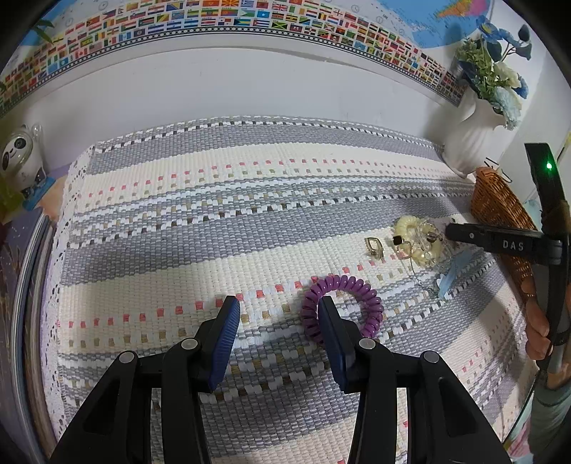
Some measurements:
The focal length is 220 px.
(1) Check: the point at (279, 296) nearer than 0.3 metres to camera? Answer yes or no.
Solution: Yes.
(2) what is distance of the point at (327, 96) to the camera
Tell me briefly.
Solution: 0.245 metres or so.
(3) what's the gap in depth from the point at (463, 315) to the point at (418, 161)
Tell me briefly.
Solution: The gap is 0.143 metres.
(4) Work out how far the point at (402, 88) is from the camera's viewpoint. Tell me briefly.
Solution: 0.248 metres.
